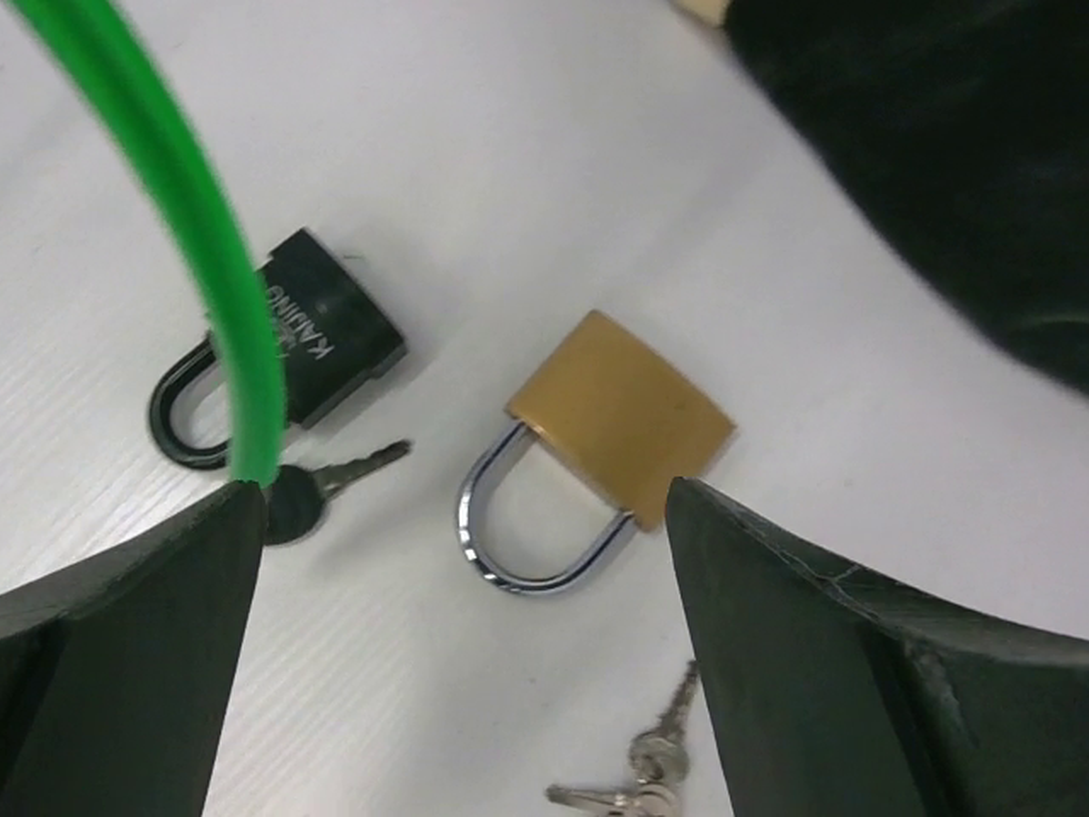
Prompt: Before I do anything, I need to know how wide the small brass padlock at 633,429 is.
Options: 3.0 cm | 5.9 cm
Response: 5.9 cm

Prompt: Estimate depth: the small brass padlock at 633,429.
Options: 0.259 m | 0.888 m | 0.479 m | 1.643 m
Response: 0.259 m

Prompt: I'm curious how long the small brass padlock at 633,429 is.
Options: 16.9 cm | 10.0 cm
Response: 10.0 cm

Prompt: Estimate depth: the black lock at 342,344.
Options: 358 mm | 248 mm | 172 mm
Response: 248 mm

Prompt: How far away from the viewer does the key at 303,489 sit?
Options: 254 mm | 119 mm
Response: 254 mm

